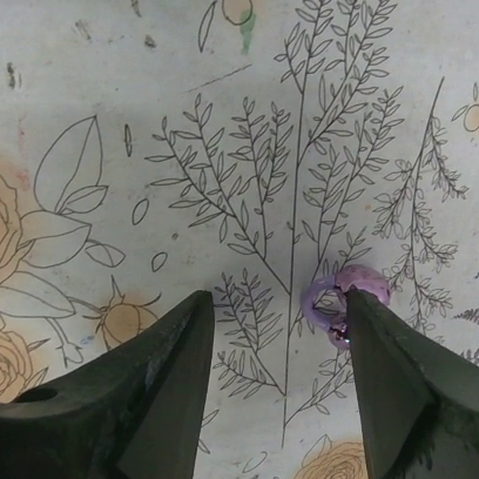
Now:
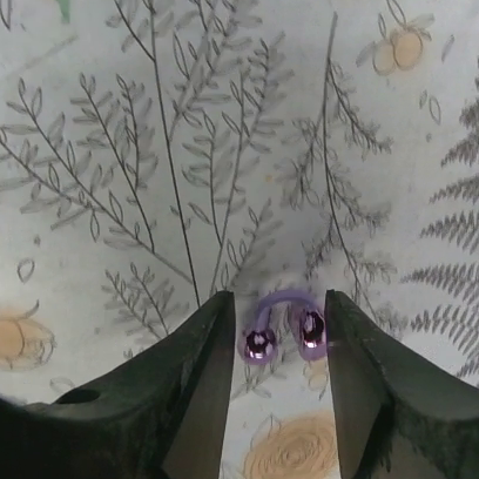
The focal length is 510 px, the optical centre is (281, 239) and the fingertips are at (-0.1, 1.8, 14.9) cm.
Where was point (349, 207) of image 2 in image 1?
[425, 242]
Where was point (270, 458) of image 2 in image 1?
out of view
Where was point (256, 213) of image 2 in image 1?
[352, 237]
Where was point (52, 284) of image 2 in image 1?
[176, 278]
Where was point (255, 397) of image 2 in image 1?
[316, 413]
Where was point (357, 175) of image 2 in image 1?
[436, 215]
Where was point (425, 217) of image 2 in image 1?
out of view
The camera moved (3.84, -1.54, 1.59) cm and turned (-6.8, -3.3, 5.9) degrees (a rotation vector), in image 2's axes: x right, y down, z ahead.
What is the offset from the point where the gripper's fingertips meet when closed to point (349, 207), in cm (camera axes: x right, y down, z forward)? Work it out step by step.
Same point in image 1: (425, 242)
Lens distortion: small
Without the rotation = (425, 242) rotated by (6.8, 3.3, -5.9) degrees = (455, 164)
Shift in x = 455 - 349 = 106 px
Pixels from centre = 455 - 281 = 174 px
Depth = (focal length * move right - pixels from centre * move ahead) / shift = (510 * 3.84 - 174 * 1.59) / 106 = (1958.4 - 276.66) / 106 = 1681.74 / 106 = 15.9 cm
Right of the camera = (x - centre x) * depth / focal length = (349 - 281) * 15.9 / 510 = 2.1 cm
Down from the camera = (y - centre y) * depth / focal length = (207 - 239) * 15.9 / 510 = -1.0 cm
From the fingertips = (right, down, depth) - fingertips = (2.1, -1.0, 15.9) - (-0.1, 1.8, 14.9) = (2.2, -2.8, 1.0) cm
Between the fingers? no
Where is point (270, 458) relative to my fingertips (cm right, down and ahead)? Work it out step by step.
Same point in image 1: out of view, so can't triangulate
Depth by eye: about 19.4 cm
Right of the camera = (x - centre x) * depth / focal length = (270 - 281) * 19.4 / 510 = -0.4 cm
Down from the camera = (y - centre y) * depth / focal length = (458 - 239) * 19.4 / 510 = 8.3 cm
From the fingertips = (right, down, depth) - fingertips = (-0.4, 8.3, 19.4) - (-0.1, 1.8, 14.9) = (-0.3, 6.5, 4.5) cm
Between the fingers? no
